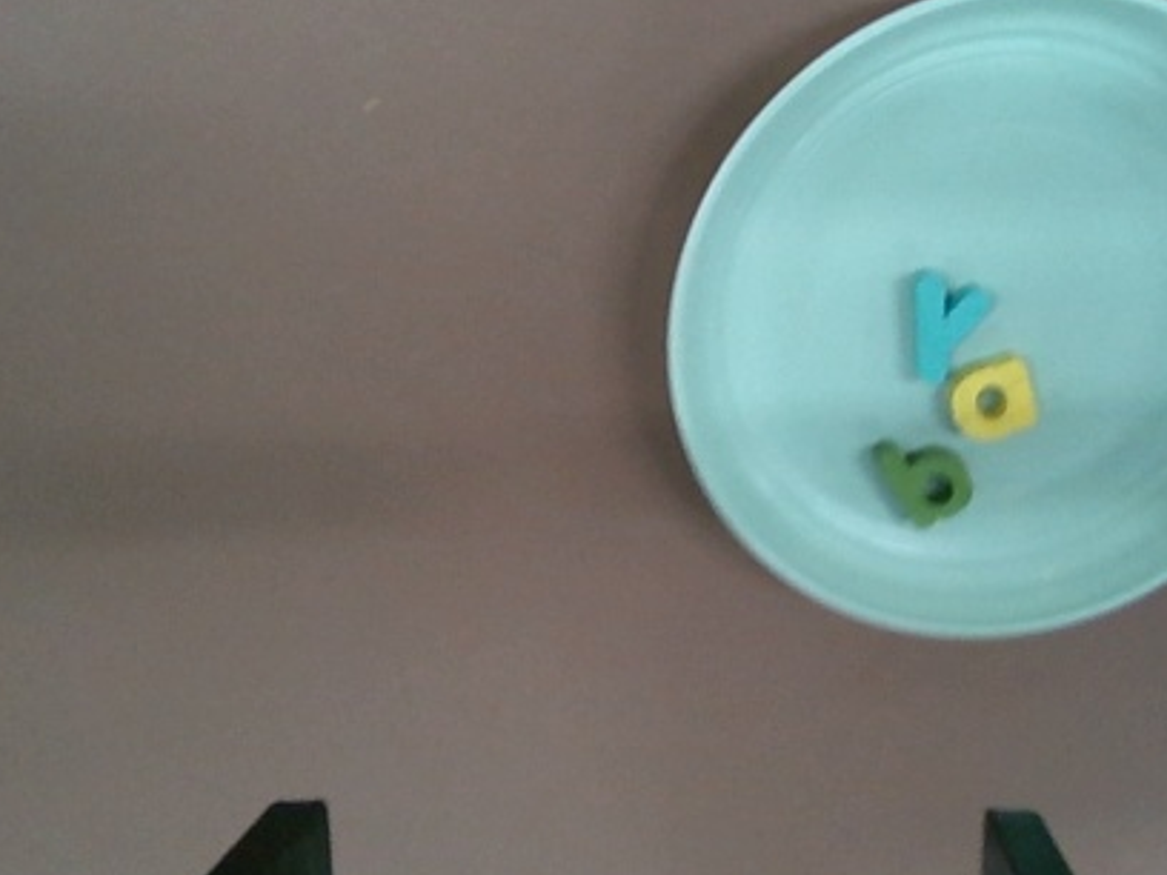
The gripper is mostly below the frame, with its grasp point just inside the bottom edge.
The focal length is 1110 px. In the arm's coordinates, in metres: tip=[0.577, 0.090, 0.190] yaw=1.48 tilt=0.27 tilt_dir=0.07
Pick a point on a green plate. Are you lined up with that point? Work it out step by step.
Green plate: at (1119, 141)
Spot straight below the gripper: (669, 419)
Offset right in the image ≈ 0.130 m
Offset up in the image ≈ 0.075 m
Image right, in the arm's axes = (cos(yaw), sin(yaw)) = (cos(1.48), sin(1.48)) = (0.091, 0.996)
Image up, in the arm's axes = (-sin(yaw), cos(yaw)) = (-0.996, 0.091)
Move = offset right × image right + offset up × image up = 0.130 × (0.091, 0.996) + 0.075 × (-0.996, 0.091) = (-0.063, 0.136) m
Goal = tip + move = (0.577, 0.090) + (-0.063, 0.136) = (0.514, 0.226) m
Distance to move = √((-0.063)² + 0.136²) = 0.150 m
Lined up (within 0.02 m)? 0.150 ≥ 0.02, so no
